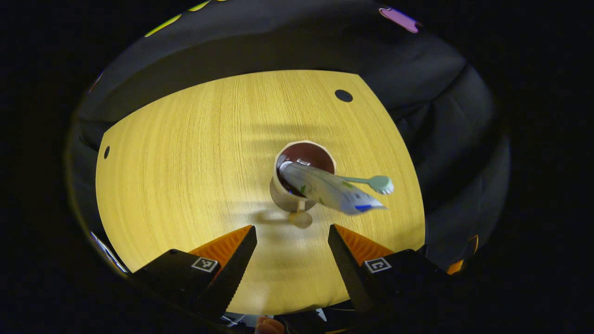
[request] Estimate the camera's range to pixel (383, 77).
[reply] Approx. 34.3 centimetres
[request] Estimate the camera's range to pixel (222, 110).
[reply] Approx. 32.6 centimetres
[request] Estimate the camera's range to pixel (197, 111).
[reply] Approx. 31.2 centimetres
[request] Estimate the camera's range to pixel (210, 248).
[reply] Approx. 8.7 centimetres
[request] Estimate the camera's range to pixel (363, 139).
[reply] Approx. 37.5 centimetres
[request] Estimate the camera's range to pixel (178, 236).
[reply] Approx. 21.4 centimetres
